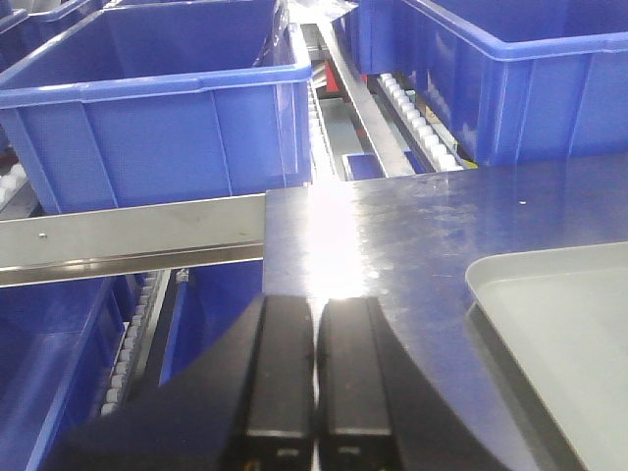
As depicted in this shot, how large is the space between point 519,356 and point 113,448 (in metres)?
0.288

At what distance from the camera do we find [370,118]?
752 mm

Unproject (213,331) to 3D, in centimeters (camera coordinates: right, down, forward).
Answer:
(-21.6, 28.7, 118.2)

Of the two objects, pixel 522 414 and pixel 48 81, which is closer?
pixel 522 414

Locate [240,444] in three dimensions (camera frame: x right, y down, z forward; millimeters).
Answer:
(-9, 34, 72)

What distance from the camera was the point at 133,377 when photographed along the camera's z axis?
1123 mm

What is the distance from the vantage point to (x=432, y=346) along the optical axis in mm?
315

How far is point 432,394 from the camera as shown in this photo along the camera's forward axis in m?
0.083

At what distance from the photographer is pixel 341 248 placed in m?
0.435

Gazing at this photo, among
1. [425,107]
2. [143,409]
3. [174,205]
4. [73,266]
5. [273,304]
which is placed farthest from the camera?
[425,107]

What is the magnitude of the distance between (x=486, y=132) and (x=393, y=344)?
55.0cm

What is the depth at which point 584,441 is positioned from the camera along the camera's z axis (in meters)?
0.241

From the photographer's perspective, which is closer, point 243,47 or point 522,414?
point 522,414

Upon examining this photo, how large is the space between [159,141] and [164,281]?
0.865 meters

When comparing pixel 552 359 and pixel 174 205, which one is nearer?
pixel 552 359

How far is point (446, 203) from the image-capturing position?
0.499m

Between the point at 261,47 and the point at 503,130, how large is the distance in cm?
49.1

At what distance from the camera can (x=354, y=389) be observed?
0.274ft

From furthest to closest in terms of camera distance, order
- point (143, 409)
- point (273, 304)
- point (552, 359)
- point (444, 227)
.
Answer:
point (444, 227) → point (552, 359) → point (273, 304) → point (143, 409)

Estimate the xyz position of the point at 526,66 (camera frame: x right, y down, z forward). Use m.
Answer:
(0.241, -0.158, 0.524)

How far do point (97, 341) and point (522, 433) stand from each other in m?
0.950

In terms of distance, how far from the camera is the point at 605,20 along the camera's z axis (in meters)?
0.720
